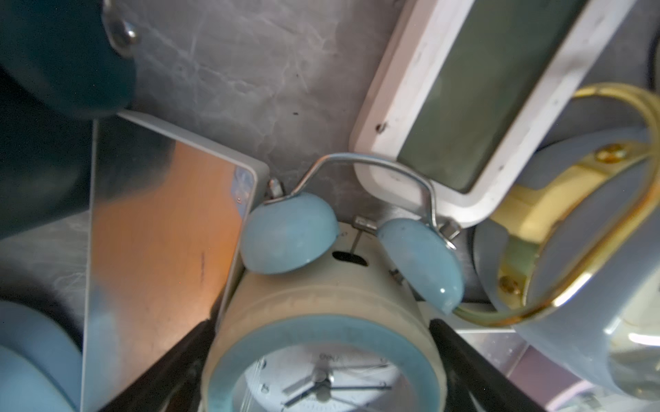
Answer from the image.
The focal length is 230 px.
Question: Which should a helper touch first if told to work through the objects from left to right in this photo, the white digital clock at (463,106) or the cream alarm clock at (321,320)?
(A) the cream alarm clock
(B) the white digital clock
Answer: (A)

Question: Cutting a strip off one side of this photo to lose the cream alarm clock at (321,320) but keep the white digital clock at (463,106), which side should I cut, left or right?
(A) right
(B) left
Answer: (B)

